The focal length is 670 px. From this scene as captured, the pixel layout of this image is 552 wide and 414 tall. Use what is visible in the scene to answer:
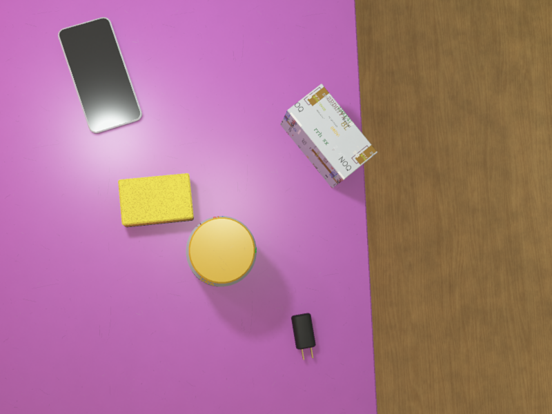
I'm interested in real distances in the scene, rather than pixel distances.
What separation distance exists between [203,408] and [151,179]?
1.044 ft

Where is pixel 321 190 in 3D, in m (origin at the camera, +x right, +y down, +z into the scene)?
(0.066, -0.024, 0.963)

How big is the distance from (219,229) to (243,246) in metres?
0.037

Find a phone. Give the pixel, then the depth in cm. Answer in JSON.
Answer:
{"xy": [99, 75], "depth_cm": 93.9}

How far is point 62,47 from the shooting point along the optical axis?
93.8cm

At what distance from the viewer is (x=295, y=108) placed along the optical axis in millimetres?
890

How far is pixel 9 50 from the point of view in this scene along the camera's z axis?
93.7 centimetres

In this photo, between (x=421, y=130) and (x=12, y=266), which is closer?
(x=12, y=266)

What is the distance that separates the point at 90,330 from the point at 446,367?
119.8cm

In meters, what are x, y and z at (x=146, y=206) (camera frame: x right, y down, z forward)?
(-0.173, 0.000, 0.899)

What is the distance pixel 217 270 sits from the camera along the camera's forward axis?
2.708 feet

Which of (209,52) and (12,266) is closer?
(12,266)

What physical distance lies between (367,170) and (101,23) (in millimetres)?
1061

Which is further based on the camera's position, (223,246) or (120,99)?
(120,99)

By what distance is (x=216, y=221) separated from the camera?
2.731ft

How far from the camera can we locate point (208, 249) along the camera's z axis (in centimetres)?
82.7

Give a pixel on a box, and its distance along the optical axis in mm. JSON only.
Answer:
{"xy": [327, 136], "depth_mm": 890}

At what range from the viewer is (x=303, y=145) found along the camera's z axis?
0.938m

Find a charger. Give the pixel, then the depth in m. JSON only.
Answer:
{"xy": [303, 332], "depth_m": 0.919}

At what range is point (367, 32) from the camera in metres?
1.918

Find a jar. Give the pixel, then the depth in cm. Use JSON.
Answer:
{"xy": [221, 251], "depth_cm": 82.9}
